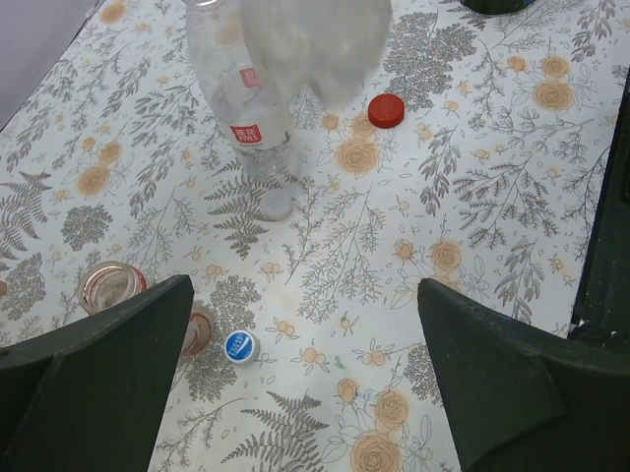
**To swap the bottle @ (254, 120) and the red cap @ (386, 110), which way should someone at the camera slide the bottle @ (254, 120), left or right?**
right

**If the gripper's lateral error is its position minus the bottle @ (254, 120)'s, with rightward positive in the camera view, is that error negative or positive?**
positive

